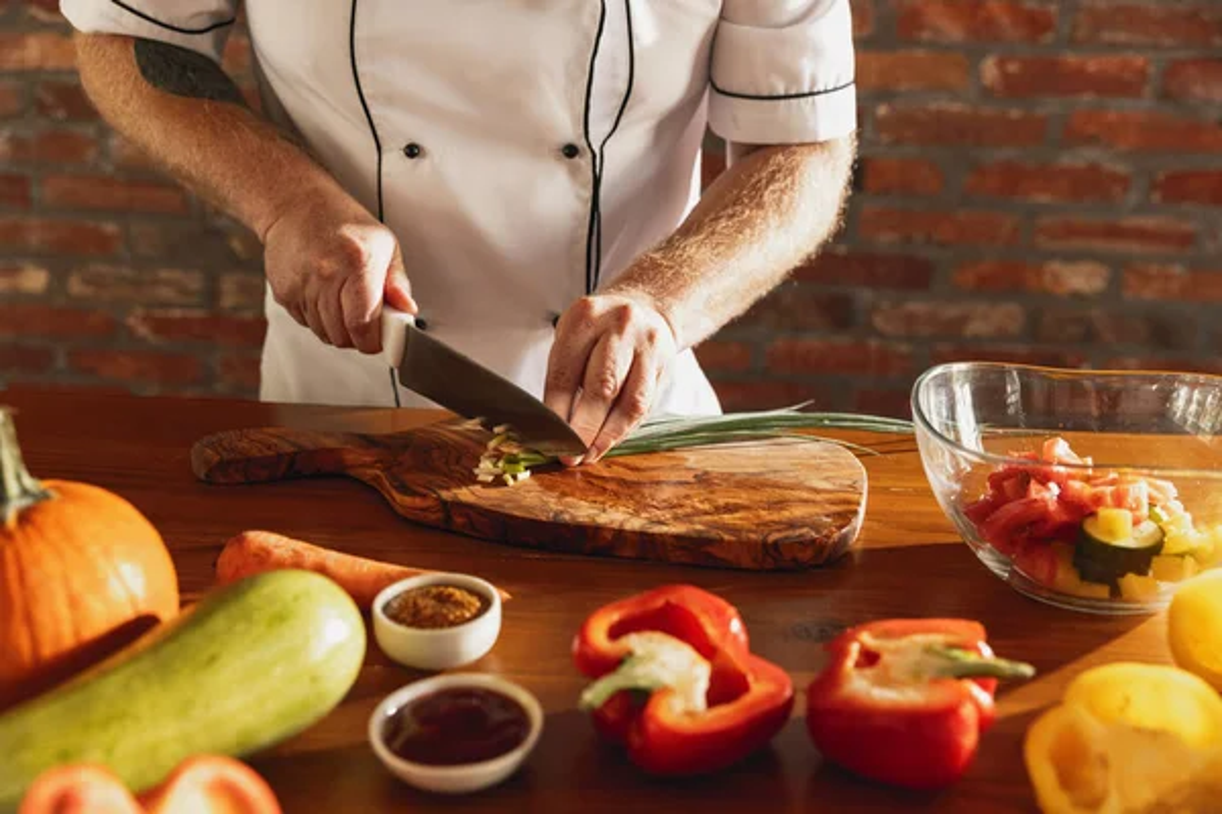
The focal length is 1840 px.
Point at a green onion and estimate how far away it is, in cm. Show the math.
Location: (691, 434)
Endpoints: (479, 462), (907, 422)
Span in pixels = √((907 − 479)² + (462 − 422)²) = 430 px
Physical span ≈ 32.7 cm
Depth = focal length × physical span ÷ span in pixels = 1840 × 32.7 ÷ 430 = 139.9 cm
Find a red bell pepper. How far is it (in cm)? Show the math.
Location: (907, 699)
Endpoints: (811, 733), (1025, 664)
Span in pixels = √((1025 − 811)² + (733 − 664)²) = 225 px
Physical span ≈ 12.2 cm
Depth = focal length × physical span ÷ span in pixels = 1840 × 12.2 ÷ 225 = 99.8 cm
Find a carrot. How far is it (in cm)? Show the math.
Location: (310, 560)
Endpoints: (223, 550), (508, 595)
Span in pixels = √((508 − 223)² + (595 − 550)²) = 289 px
Physical span ≈ 18.4 cm
Depth = focal length × physical span ÷ span in pixels = 1840 × 18.4 ÷ 289 = 117.1 cm
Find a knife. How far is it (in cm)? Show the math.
Location: (471, 387)
Endpoints: (381, 330), (583, 454)
Span in pixels = √((583 − 381)² + (454 − 330)²) = 237 px
Physical span ≈ 16.8 cm
Depth = focal length × physical span ÷ span in pixels = 1840 × 16.8 ÷ 237 = 130.4 cm
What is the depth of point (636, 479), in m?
1.34
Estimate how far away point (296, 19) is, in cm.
148.7
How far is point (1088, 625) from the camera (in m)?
1.17
